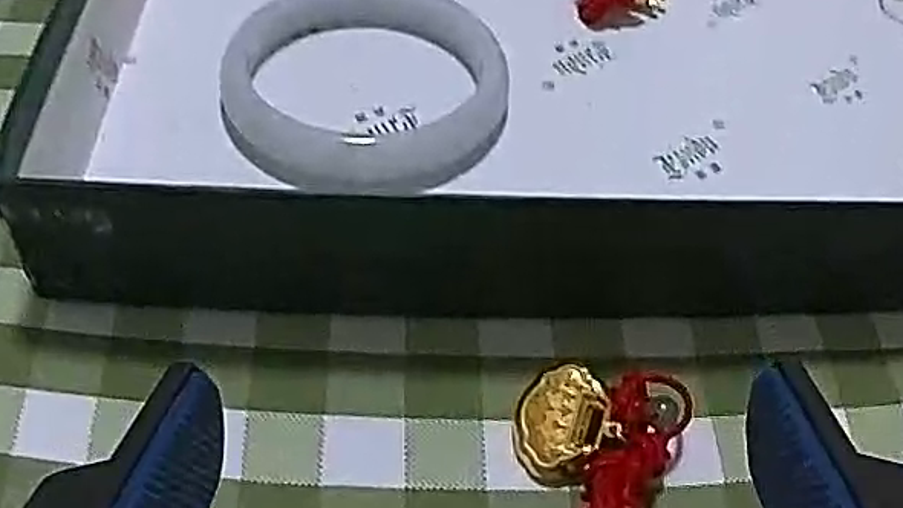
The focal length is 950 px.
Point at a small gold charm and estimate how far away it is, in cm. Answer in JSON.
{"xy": [559, 421], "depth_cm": 15.9}
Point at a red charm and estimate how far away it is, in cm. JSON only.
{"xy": [626, 468], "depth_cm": 15.0}
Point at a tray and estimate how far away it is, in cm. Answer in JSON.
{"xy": [746, 152], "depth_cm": 22.6}
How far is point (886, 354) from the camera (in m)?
0.185
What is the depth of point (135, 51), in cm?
23.1
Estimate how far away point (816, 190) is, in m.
0.219
